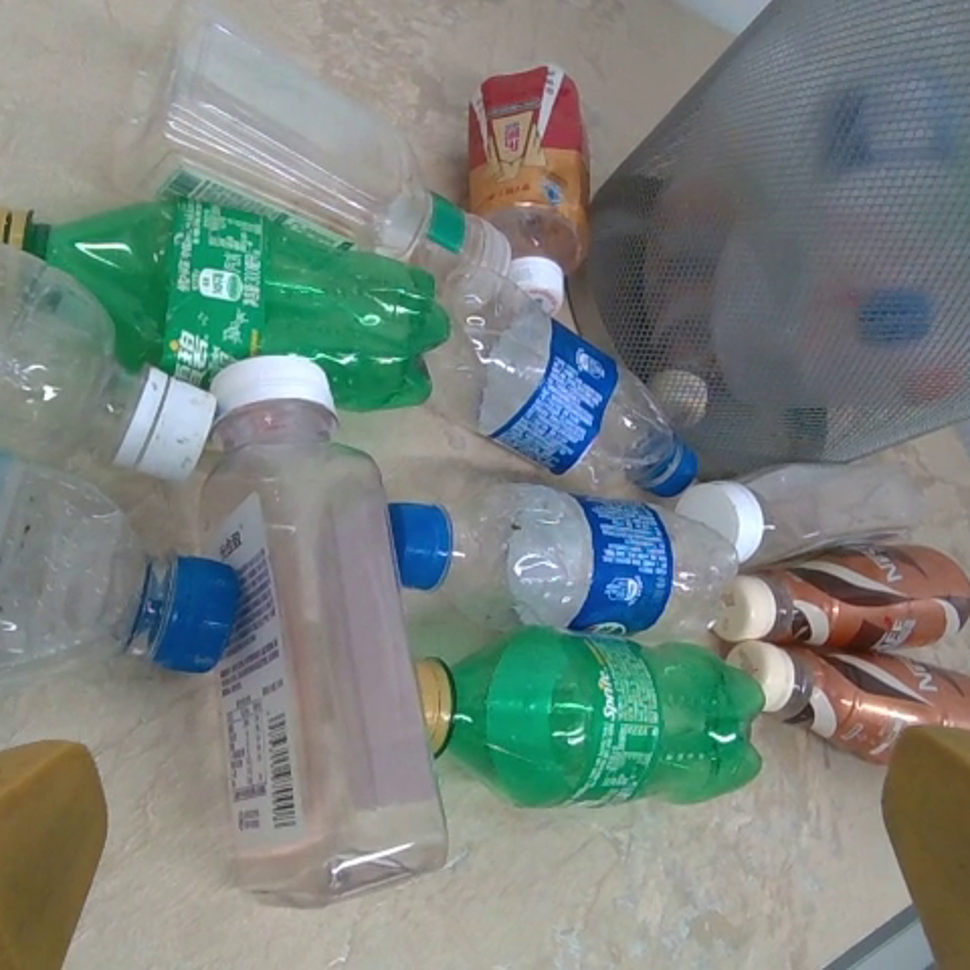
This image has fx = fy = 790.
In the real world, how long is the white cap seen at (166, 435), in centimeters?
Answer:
About 2.8 cm
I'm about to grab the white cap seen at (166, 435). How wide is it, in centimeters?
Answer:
About 2.0 cm
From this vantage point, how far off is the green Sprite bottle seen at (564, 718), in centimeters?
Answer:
About 25.4 cm
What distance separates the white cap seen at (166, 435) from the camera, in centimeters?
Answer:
About 22.6 cm
